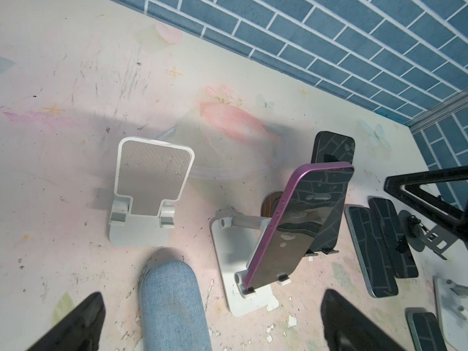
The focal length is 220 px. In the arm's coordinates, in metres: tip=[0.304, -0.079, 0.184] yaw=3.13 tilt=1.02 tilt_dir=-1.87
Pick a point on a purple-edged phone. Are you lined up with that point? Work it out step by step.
Purple-edged phone: at (305, 209)
Spot straight below the gripper: (144, 301)
Gap right in the picture ≈ 0.109 m
Gap up in the picture ≈ 0.063 m
Picture right, in the arm's axes = (cos(yaw), sin(yaw)) = (cos(3.13), sin(3.13)) = (-1.000, 0.012)
Picture up, in the arm's axes = (-sin(yaw), cos(yaw)) = (-0.012, -1.000)
Move = gap right × picture right + gap up × picture up = 0.109 × (-1.000, 0.012) + 0.063 × (-0.012, -1.000) = (-0.110, -0.062) m
Goal = tip + move = (0.304, -0.079) + (-0.110, -0.062) = (0.194, -0.141) m
Length of the move = √((-0.110)² + (-0.062)²) = 0.126 m
Lined up (within 0.02 m)? 0.126 ≥ 0.02, so no
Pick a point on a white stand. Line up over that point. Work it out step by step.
White stand: at (231, 241)
Spot straight below the gripper: (144, 301)
Gap right in the picture ≈ 0.109 m
Gap up in the picture ≈ 0.065 m
Picture right, in the arm's axes = (cos(yaw), sin(yaw)) = (cos(3.13), sin(3.13)) = (-1.000, 0.012)
Picture up, in the arm's axes = (-sin(yaw), cos(yaw)) = (-0.012, -1.000)
Move = gap right × picture right + gap up × picture up = 0.109 × (-1.000, 0.012) + 0.065 × (-0.012, -1.000) = (-0.110, -0.064) m
Goal = tip + move = (0.304, -0.079) + (-0.110, -0.064) = (0.194, -0.143) m
Length of the move = √((-0.110)² + (-0.064)²) = 0.127 m
Lined up to begin with (within 0.02 m)? 0.127 ≥ 0.02, so no
